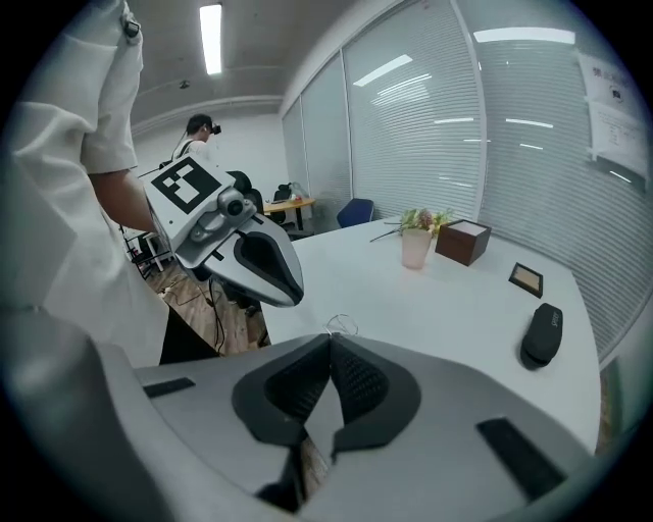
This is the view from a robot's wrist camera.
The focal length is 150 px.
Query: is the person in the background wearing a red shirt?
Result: no, their shirt is white.
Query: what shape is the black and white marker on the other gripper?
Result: it's square.
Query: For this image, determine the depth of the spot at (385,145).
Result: About 96.9 centimeters
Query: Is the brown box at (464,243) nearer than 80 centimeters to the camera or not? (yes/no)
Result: Yes
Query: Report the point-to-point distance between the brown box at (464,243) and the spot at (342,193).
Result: About 147.0 centimeters
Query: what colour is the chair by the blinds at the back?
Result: the chair is dark blue.
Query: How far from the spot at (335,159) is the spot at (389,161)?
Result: About 76.4 centimeters
